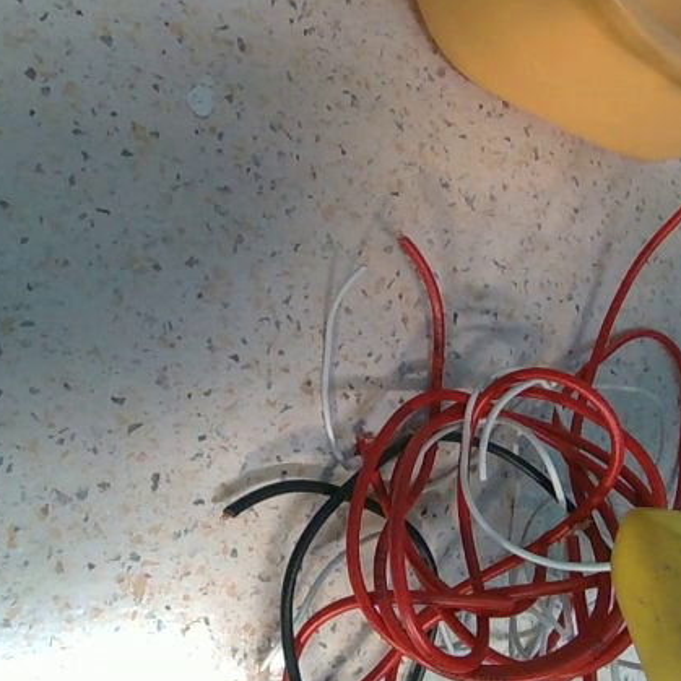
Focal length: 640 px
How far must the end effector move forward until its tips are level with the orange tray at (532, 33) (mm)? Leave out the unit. 109
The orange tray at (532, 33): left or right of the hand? right
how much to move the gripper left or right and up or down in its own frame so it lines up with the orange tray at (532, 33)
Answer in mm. 59 to the right, then 62 up
